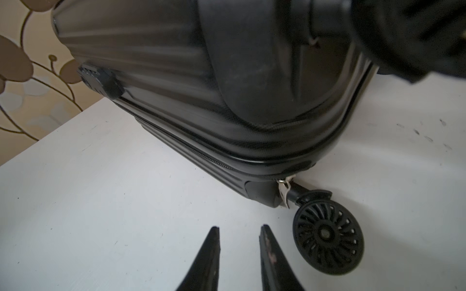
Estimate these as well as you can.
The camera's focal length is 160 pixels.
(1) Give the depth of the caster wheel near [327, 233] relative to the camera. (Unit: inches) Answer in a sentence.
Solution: The camera is separated from the caster wheel near [327, 233] by 5.9in.
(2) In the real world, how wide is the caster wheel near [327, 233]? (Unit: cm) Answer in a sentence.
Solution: The caster wheel near [327, 233] is approximately 5.7cm in width.
